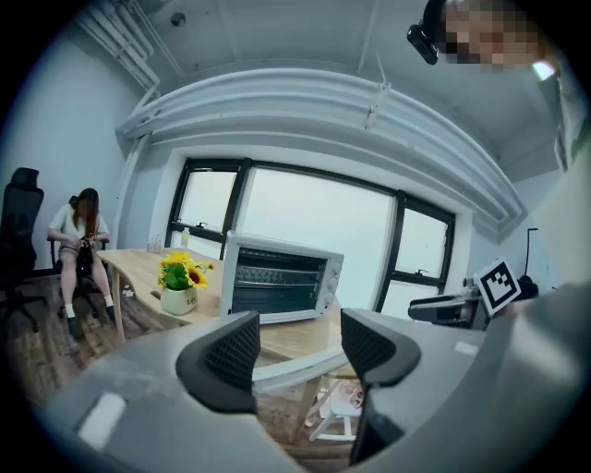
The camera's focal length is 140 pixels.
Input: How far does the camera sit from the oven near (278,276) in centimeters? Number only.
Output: 43
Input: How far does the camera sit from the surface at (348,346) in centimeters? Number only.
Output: 8
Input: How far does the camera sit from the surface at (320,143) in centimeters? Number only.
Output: 104
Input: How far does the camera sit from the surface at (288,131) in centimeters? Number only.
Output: 105
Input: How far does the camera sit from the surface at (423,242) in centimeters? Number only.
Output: 125
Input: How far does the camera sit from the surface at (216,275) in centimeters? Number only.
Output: 69
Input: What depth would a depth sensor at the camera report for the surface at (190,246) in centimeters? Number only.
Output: 139
